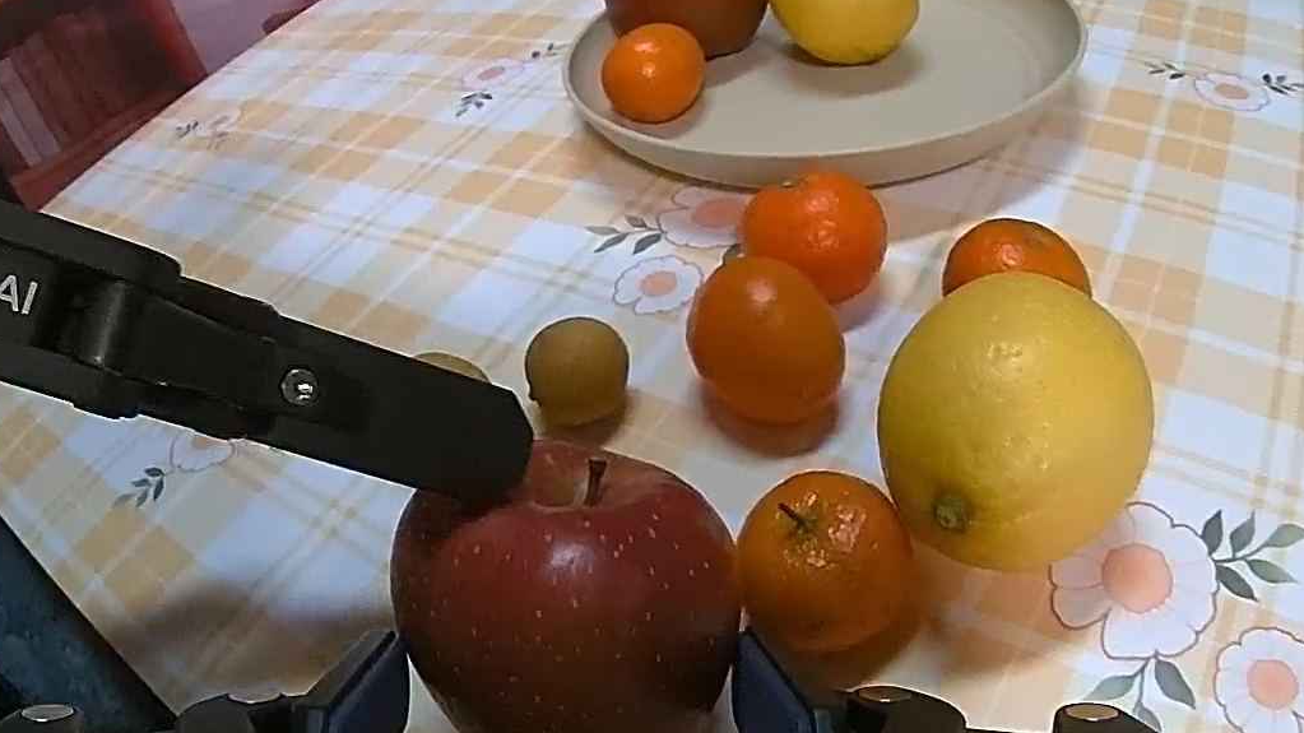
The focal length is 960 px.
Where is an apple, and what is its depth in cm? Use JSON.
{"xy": [567, 618], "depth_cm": 12.1}
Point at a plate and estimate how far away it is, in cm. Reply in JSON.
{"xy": [993, 49], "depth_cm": 31.7}
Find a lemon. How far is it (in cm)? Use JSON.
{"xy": [1014, 411], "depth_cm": 15.2}
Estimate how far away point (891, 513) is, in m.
0.18
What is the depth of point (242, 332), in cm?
11.5
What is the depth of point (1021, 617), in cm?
17.7
